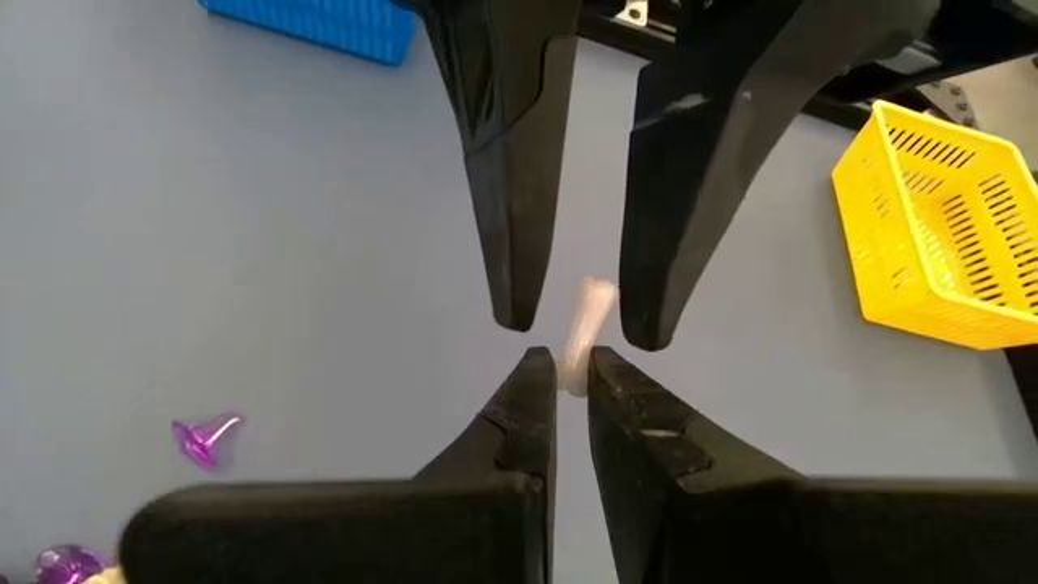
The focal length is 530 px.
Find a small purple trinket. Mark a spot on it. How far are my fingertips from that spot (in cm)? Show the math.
Where the fingertips would meet: pixel (569, 384), depth: about 10.9 cm
Small purple trinket: pixel (200, 437), depth: about 21.2 cm
Ahead = object depth - fingertip depth = 21.2 - 10.9 = 10.3 cm
Right of the fingertips: about -13.9 cm
Down from the fingertips: about 3.9 cm
Straight-line distance = sqrt(ahead^2 + right^2 + down^2) = sqrt(10.3^2 + (-13.9)^2 + 3.9^2) = 17.7 cm
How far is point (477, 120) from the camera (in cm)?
10.1
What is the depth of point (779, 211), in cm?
36.0
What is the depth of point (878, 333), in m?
0.328
